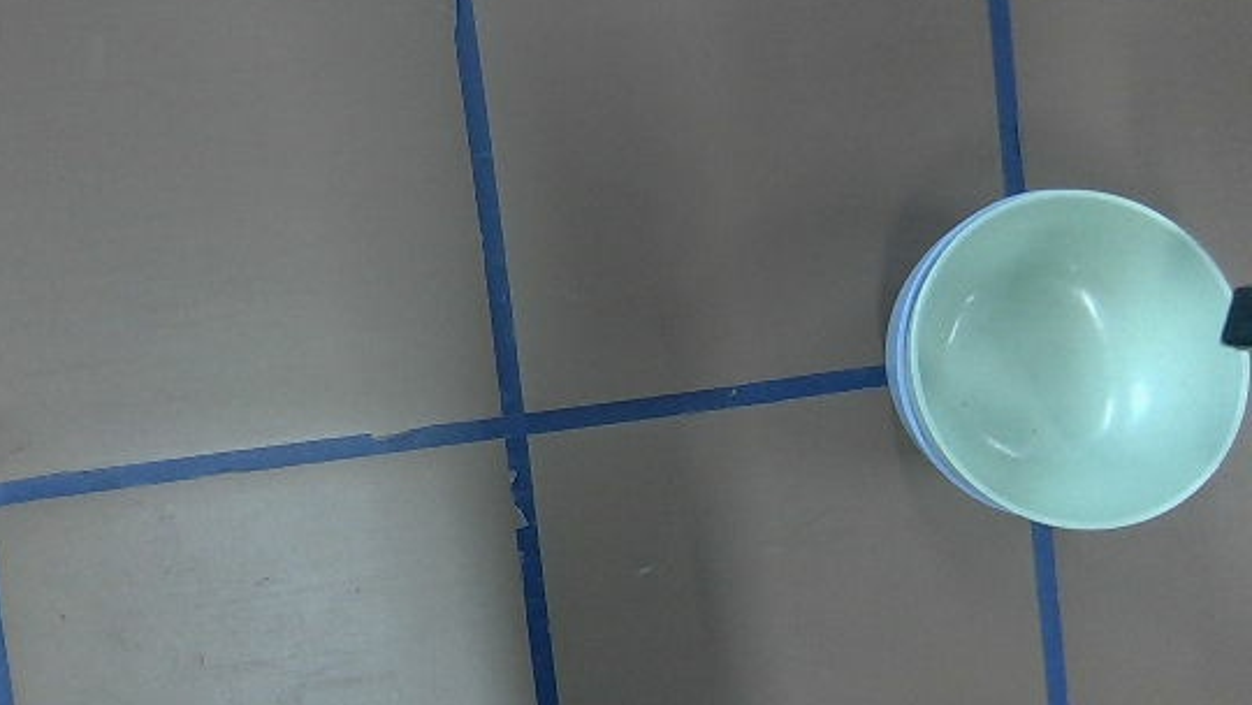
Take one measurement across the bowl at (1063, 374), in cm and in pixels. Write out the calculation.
True size ~ 13.5 cm
Edges: (1068, 191), (1068, 527)
Size in pixels = 527 - 191 = 336 px
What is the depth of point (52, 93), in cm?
46.4
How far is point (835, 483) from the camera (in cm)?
49.5
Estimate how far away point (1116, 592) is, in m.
0.507
